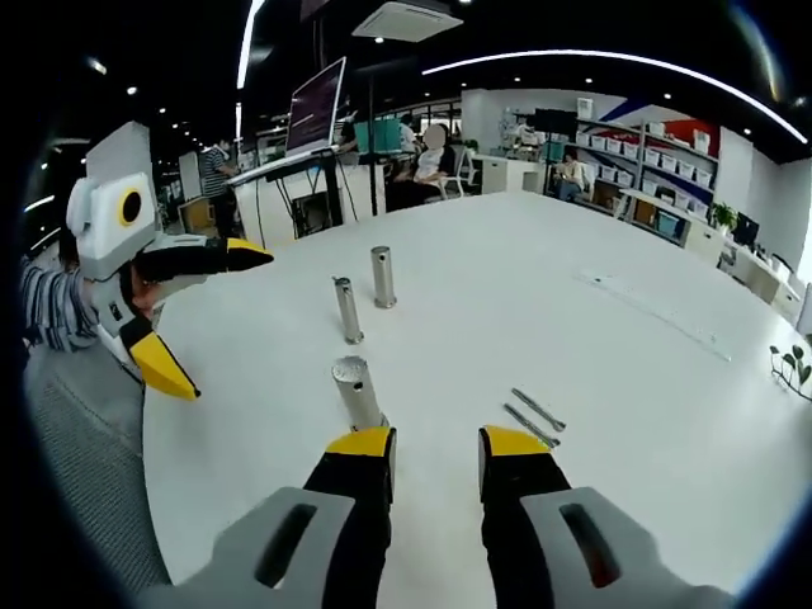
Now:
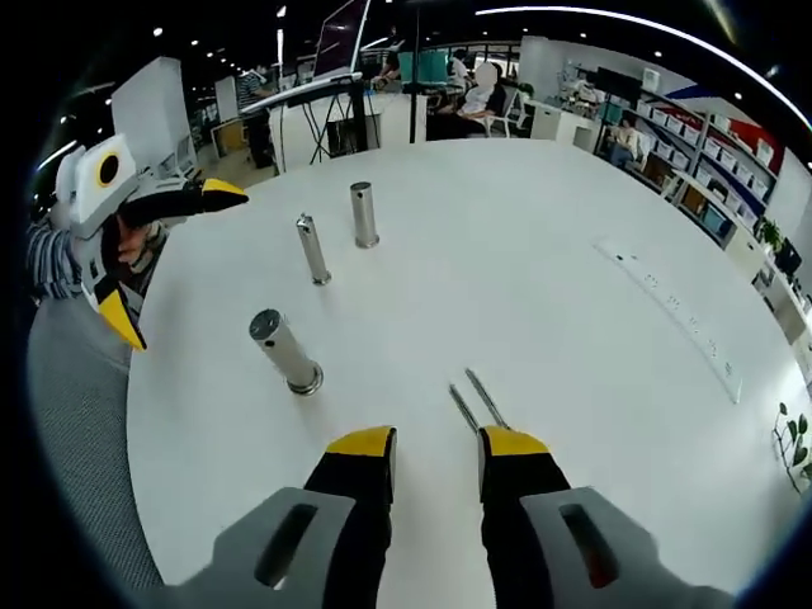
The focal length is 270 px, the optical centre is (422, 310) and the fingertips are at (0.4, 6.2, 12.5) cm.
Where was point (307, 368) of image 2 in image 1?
[378, 414]
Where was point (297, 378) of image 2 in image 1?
[366, 422]
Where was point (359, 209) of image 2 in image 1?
[380, 272]
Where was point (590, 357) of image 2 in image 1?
[601, 360]
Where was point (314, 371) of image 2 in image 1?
[382, 418]
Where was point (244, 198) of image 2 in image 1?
[269, 258]
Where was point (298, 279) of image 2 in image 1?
[331, 341]
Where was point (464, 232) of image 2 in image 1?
[466, 285]
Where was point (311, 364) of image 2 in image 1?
[380, 412]
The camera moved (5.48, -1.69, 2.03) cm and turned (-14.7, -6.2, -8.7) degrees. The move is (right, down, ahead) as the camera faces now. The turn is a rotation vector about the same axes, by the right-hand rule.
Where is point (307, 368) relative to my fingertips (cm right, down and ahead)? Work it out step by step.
In image 1: (378, 414)
Lens distortion: small
With the camera's turn undone = (378, 414) rotated by (14.7, 6.2, 8.7) degrees = (400, 334)
Shift in x = 400 - 307 = 93 px
Pixels from centre = 400 - 422 = -22 px
Depth = (focal length * move right - pixels from centre * move ahead) / shift = (270 * 5.48 - (-22) * 2.03) / 93 = (1479.6 - (-44.66)) / 93 = 1524.26 / 93 = 16.4 cm
Right of the camera ≈ -7.6 cm
Down from the camera ≈ 3.8 cm
From the fingertips = (right, down, depth) - fingertips = (-7.6, 3.8, 16.4) - (0.4, 6.2, 12.5) = (-8.0, -2.4, 3.9) cm
If I closed now, would that point be between the fingertips? no
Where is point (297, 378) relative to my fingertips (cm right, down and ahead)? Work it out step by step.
In image 1: (366, 422)
Lens distortion: too large to triangulate
Estimated depth ≈ 15.0 cm
Right of the camera ≈ -7.7 cm
Down from the camera ≈ 4.2 cm
From the fingertips = (right, down, depth) - fingertips = (-7.7, 4.2, 15.0) - (0.4, 6.2, 12.5) = (-8.1, -2.0, 2.5) cm
If I closed now, would that point be between the fingertips? no
